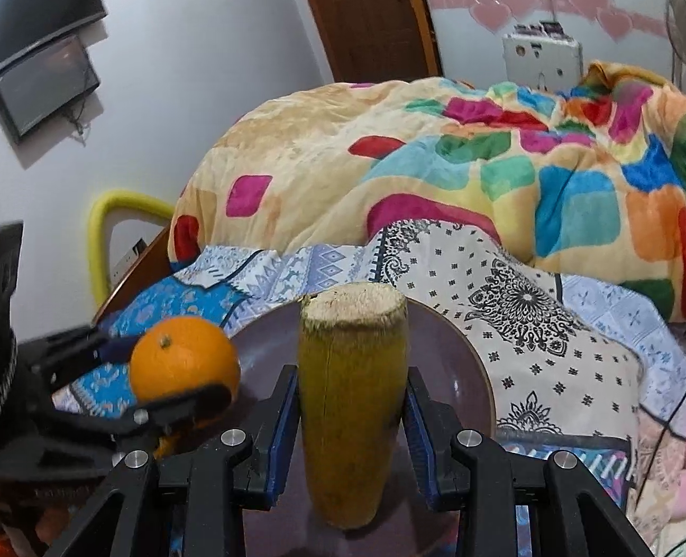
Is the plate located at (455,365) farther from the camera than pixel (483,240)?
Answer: no
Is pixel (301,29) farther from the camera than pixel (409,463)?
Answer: yes
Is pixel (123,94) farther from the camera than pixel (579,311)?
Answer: yes
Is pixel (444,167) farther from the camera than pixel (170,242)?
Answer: no
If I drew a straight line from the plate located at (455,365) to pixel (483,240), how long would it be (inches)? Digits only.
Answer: 6.4
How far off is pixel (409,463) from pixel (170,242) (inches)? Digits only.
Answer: 28.1
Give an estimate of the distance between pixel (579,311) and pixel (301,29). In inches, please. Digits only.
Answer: 107.2
